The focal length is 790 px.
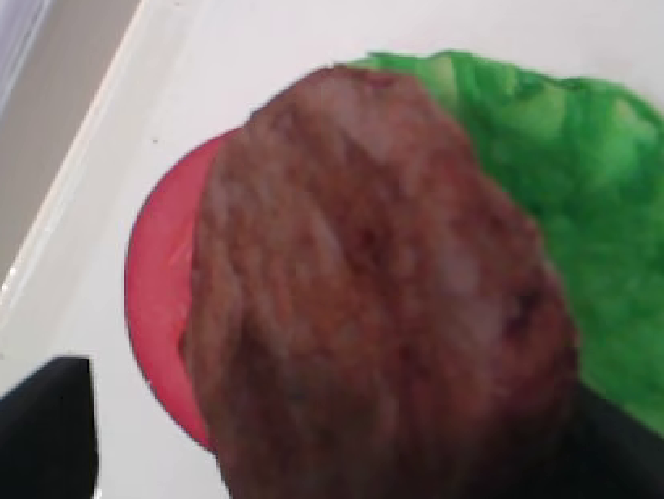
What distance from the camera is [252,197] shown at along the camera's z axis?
0.117 metres

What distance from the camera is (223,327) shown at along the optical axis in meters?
0.123

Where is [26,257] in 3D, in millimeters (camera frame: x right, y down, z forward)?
(-93, 2, 237)

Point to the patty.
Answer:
(385, 369)

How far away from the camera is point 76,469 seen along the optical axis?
11.1cm

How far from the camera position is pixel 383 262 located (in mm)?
98

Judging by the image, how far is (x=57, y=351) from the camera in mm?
237

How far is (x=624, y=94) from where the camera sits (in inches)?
6.08

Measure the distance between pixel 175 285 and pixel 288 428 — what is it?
69 millimetres

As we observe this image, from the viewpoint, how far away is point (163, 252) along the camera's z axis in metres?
0.171

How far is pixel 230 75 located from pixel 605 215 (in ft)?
0.341

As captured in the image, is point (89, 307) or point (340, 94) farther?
point (89, 307)

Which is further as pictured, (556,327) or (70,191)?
(70,191)

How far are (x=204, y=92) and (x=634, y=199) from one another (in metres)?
0.114

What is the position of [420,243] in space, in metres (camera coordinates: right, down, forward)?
(0.011, -0.001, 0.095)

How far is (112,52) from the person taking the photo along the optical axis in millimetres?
219

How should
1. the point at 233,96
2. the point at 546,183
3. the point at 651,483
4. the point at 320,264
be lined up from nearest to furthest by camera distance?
1. the point at 651,483
2. the point at 320,264
3. the point at 546,183
4. the point at 233,96

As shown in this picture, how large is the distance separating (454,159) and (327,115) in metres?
0.020
